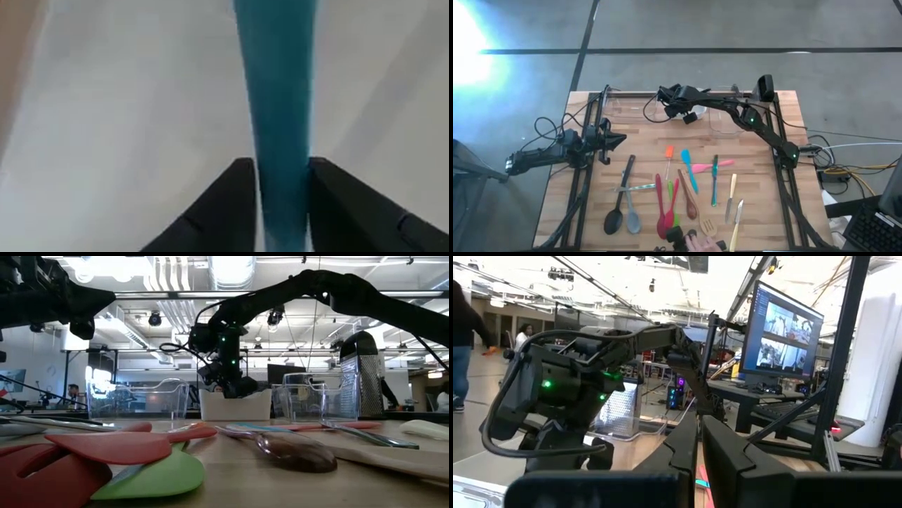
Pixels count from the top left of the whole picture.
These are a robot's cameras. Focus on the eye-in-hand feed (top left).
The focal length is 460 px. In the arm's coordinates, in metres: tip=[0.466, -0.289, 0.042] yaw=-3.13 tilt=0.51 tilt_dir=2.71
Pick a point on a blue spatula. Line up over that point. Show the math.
Blue spatula: at (273, 12)
Where the gripper would land: (218, 99)
Offset right in the picture ≈ -0.008 m (measured parallel to the ground, though from here the point appears right of the landing spot)
Offset up in the picture ≈ 0.046 m
Picture right, in the arm's axes = (cos(yaw), sin(yaw)) = (cos(-3.13), sin(-3.13)) = (-1.000, -0.012)
Picture up, in the arm's axes = (-sin(yaw), cos(yaw)) = (0.012, -1.000)
Move = offset right × picture right + offset up × picture up = -0.008 × (-1.000, -0.012) + 0.046 × (0.012, -1.000) = (0.009, -0.046) m
Target = tip + move = (0.466, -0.289) + (0.009, -0.046) = (0.475, -0.335) m
Distance to move = √(0.009² + (-0.046)²) = 0.047 m
Already lined up (within 0.02 m)? 0.047 ≥ 0.02, so no
